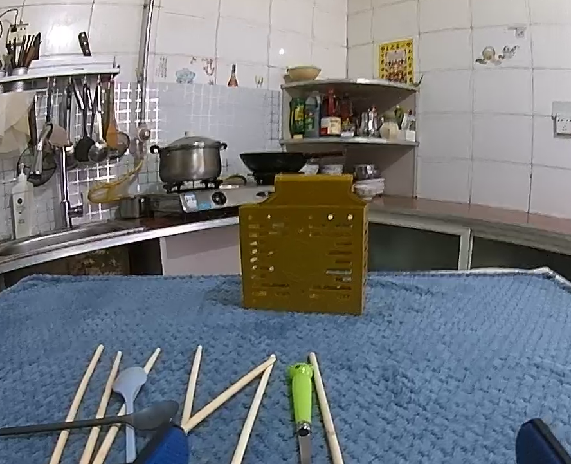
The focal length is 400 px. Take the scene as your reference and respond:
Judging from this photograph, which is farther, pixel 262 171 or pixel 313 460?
pixel 262 171

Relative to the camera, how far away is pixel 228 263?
56.82 inches

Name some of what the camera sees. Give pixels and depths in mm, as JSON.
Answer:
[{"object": "blue towel", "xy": [478, 398], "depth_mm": 266}, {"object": "fork", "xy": [302, 401], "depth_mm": 271}]

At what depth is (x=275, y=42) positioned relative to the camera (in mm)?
2077

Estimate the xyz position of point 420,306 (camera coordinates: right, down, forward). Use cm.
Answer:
(17.4, 9.3, 48.3)

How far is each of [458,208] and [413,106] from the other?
0.738 metres

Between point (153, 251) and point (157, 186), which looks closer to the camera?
point (153, 251)

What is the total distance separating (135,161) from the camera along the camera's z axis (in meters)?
1.656

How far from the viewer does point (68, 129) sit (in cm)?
136.8

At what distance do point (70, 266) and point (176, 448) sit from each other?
1158 mm

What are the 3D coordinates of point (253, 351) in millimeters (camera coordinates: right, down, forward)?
(-33, 117, 382)

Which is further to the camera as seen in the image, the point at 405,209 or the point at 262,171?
the point at 262,171

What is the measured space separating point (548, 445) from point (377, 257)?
5.583ft

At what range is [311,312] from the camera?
477 mm

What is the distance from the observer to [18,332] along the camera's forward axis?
1.472ft

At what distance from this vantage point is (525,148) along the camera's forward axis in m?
1.645

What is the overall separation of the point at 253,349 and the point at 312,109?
1.914m

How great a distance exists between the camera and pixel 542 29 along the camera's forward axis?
147.0cm
